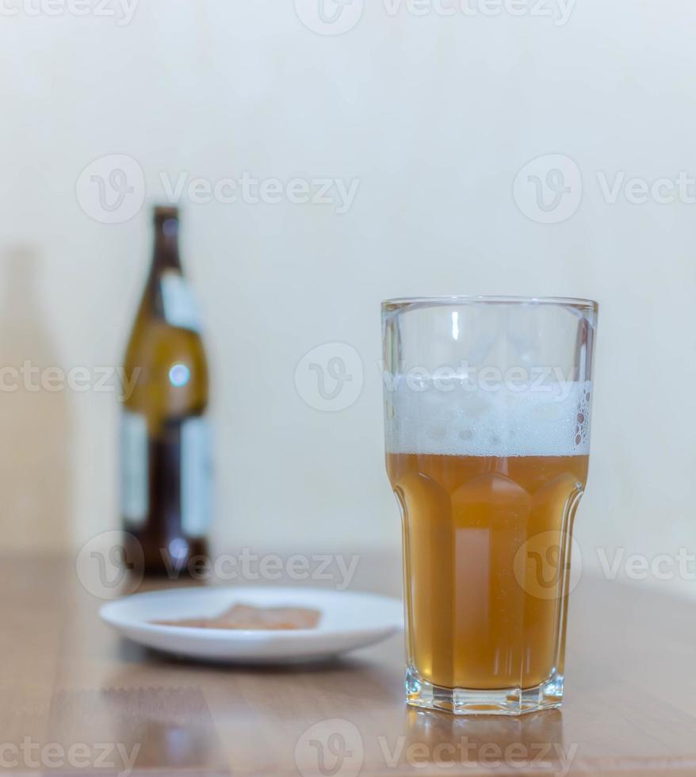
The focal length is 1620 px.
Side to side, the width of the glass of beer at x=487, y=490 is about 7.7 cm.
Depth-wise, of the glass rim and the brown beer bottle at x=165, y=416, the nearer is the glass rim.
The straight-line distance between the brown beer bottle at x=165, y=416 and the glass of beer at x=487, y=490 is 55.9 cm.
The brown beer bottle at x=165, y=416 measures 6.0 cm across.
